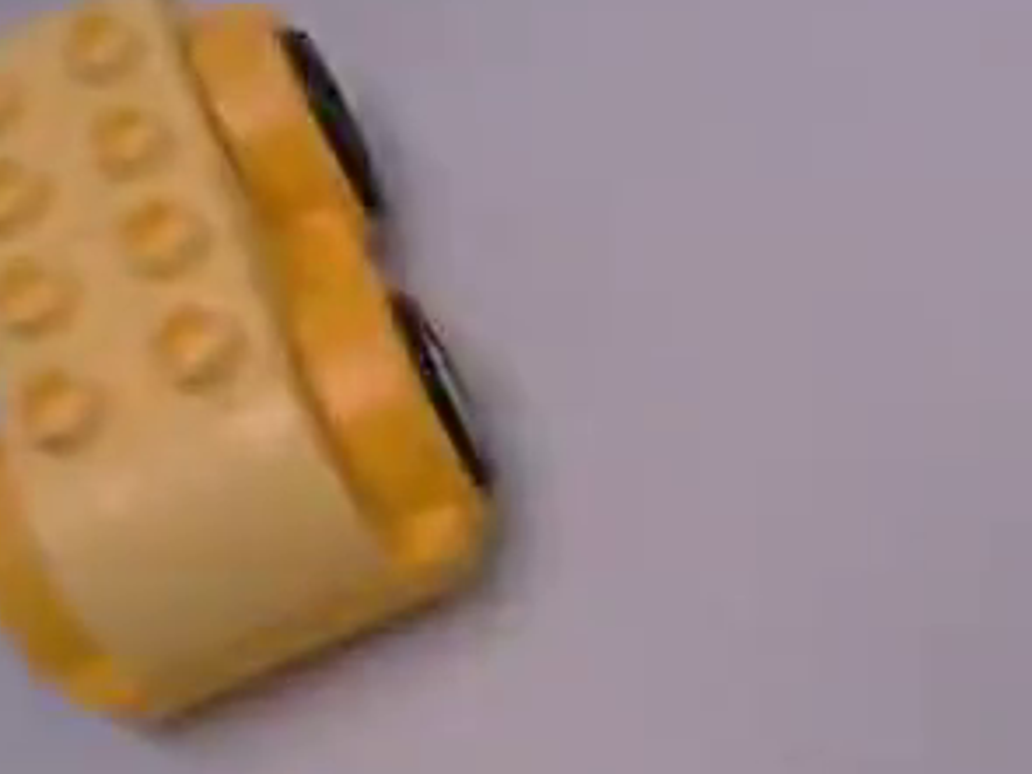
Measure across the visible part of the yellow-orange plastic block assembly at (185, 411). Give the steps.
Real size ≈ 8.9 cm
Opposite edges: (32, 21), (283, 660)
Size in pixels = sqrt((283 - 32)^2 + (660 - 21)^2) = 687 px
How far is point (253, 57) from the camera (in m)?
0.172
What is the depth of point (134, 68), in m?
0.169
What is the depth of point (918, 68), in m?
0.206
